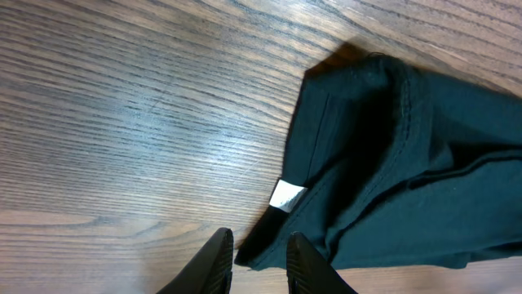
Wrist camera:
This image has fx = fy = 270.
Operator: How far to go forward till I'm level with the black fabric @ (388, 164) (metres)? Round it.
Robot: 0.06m.
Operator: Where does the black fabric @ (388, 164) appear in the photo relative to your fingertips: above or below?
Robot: Above.
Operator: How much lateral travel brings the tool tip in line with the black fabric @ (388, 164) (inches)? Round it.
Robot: Right: 3in.
